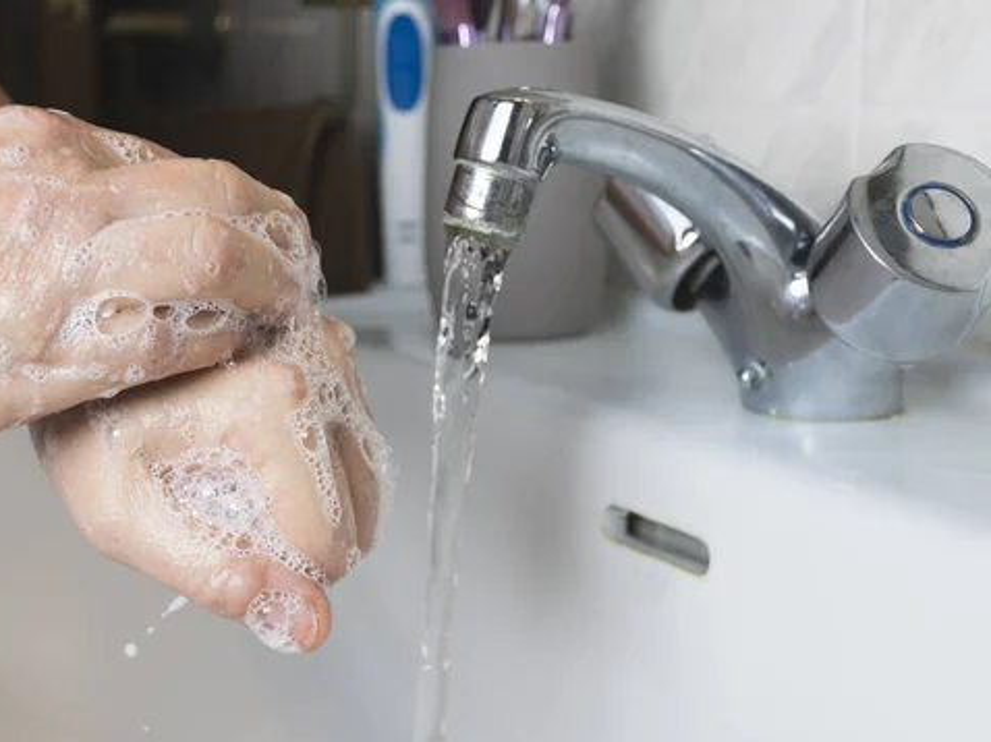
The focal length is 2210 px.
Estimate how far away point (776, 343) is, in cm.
65.8
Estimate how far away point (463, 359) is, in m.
0.620
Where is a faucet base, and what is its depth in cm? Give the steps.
Pixel: (824, 388)
Opposite edges: (741, 388), (902, 386)
Span in the image = √((902 - 741)² + (388 - 386)²) = 161 px
True span ≈ 4.8 cm
Depth = focal length · true span / span in the image = 2210 · 4.8 / 161 = 65.9 cm
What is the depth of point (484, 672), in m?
0.721
